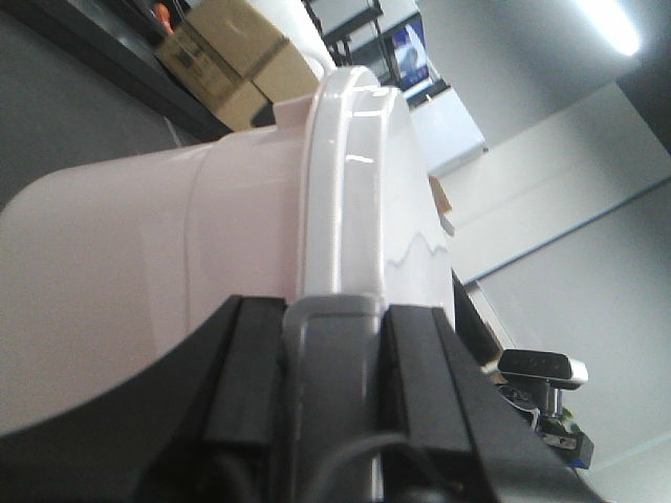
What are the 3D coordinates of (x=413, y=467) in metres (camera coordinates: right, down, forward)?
(0.013, 0.034, 0.075)

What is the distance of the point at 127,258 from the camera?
0.491 ft

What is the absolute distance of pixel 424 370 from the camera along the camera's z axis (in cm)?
8.7

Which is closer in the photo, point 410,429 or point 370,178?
point 410,429

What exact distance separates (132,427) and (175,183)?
0.102 m

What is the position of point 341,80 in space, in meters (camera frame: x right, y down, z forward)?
(0.005, -0.042, 0.148)

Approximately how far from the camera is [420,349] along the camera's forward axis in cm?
9.3

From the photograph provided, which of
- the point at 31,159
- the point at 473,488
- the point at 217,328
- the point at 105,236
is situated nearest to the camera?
the point at 473,488

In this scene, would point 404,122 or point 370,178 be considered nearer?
point 370,178

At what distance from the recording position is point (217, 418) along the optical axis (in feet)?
0.247

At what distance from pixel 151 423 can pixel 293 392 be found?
1.25 inches

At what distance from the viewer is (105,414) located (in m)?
0.071

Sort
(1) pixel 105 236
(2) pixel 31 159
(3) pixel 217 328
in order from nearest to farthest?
(3) pixel 217 328 → (1) pixel 105 236 → (2) pixel 31 159

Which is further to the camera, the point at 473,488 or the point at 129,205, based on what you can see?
the point at 129,205

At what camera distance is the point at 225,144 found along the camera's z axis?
17.4 centimetres

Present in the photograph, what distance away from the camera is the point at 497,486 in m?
0.062

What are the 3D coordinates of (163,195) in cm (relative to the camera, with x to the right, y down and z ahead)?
(-4.9, -1.0, 15.8)

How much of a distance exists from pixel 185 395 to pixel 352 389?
1.26 inches

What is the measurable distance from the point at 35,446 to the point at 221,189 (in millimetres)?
97

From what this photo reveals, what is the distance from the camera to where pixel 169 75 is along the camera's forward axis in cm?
104.5

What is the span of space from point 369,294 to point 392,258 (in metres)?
0.065

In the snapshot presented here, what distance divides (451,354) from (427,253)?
0.421 feet

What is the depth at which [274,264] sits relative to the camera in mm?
132
